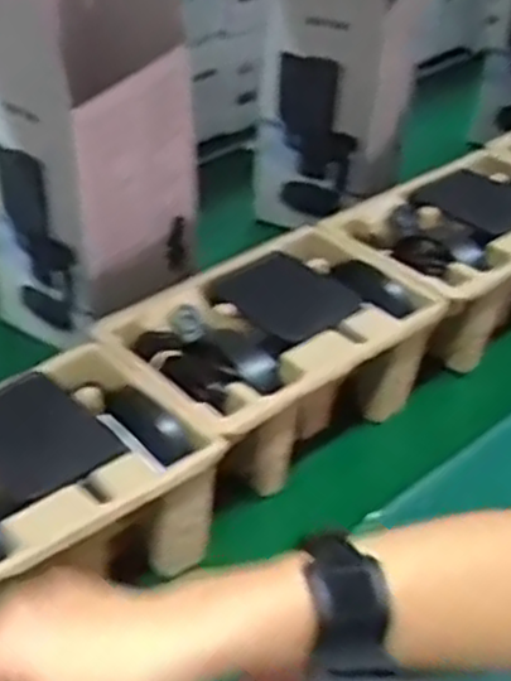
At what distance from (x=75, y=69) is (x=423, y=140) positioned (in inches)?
25.00

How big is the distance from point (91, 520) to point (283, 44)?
53.1 centimetres

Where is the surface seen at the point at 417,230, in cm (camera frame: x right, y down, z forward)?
(13.4, -9.1, 78.3)

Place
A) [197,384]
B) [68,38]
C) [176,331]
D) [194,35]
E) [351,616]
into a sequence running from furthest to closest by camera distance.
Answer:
1. [194,35]
2. [68,38]
3. [176,331]
4. [197,384]
5. [351,616]

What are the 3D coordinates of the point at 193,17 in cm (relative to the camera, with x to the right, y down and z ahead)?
(-7.4, -38.0, 111.6)

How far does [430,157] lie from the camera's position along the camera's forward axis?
1336mm

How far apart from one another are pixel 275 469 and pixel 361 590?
0.251 metres

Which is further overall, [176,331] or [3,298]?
[3,298]

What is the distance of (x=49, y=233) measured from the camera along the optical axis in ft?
2.376

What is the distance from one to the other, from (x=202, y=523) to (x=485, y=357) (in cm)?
31.4

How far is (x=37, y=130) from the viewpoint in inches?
26.81

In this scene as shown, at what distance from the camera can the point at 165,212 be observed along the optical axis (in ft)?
2.601

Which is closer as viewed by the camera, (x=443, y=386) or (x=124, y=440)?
(x=124, y=440)

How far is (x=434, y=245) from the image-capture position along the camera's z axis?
2.489 feet

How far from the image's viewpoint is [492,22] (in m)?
1.300

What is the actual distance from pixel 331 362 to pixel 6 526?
245 mm

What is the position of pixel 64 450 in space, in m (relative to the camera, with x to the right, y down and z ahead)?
(-0.120, 0.069, 0.564)

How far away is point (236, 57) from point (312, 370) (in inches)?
24.05

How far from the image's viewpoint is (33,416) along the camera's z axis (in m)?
0.568

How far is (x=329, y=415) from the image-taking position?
731 millimetres

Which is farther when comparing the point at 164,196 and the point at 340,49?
the point at 340,49

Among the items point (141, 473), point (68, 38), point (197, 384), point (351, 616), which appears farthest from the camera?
point (68, 38)

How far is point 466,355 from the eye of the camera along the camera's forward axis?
0.791 metres
